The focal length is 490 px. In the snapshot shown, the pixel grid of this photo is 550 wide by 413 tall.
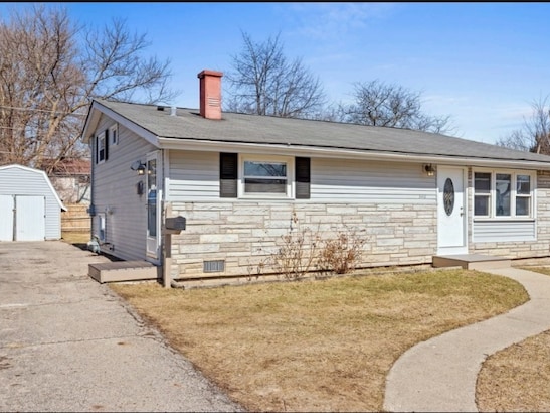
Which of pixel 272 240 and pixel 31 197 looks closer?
pixel 272 240

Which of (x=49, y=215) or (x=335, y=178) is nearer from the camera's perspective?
(x=335, y=178)

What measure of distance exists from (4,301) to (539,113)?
39.9m

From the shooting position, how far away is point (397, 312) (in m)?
6.75

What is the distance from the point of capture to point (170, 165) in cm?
895

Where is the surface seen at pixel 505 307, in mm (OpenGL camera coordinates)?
(3377, -1482, -7143)

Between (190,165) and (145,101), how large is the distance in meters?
24.7

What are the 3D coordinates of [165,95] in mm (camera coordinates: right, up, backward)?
(-7280, 7382, -32663)

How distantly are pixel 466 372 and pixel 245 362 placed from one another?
1.95 m

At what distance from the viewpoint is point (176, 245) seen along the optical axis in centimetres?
894

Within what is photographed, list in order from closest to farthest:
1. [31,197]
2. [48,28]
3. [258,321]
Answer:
1. [258,321]
2. [31,197]
3. [48,28]

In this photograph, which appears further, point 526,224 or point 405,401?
point 526,224

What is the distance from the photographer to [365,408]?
345cm

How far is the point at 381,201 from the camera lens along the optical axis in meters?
11.1

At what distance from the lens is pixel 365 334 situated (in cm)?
552

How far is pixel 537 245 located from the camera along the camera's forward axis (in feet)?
42.9

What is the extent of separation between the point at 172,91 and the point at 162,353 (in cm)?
2999

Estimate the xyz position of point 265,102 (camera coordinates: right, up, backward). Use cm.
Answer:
(-58, 675, -3178)

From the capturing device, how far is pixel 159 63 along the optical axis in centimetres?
3248

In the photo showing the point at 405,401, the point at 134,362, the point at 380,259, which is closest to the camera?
the point at 405,401

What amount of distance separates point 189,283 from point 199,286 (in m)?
0.45

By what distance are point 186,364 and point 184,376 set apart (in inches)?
13.1

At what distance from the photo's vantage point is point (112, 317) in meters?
6.32
